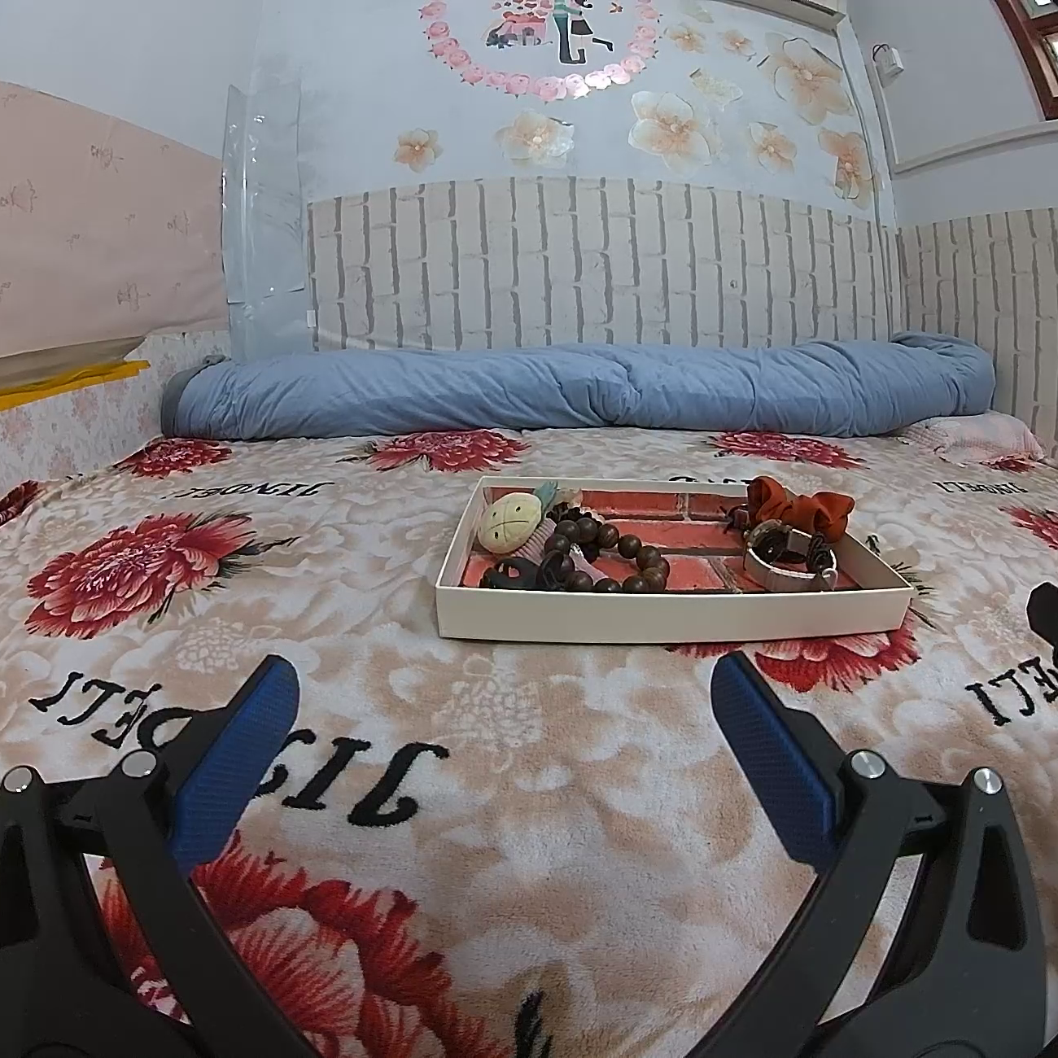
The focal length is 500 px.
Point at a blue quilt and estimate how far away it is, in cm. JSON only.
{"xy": [816, 387], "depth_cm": 85.5}
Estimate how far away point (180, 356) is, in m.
0.98
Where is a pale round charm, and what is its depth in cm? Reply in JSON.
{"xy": [509, 523], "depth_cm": 37.5}
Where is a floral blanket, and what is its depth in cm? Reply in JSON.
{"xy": [486, 850], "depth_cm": 16.1}
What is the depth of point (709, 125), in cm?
101.5
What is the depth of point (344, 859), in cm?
15.2
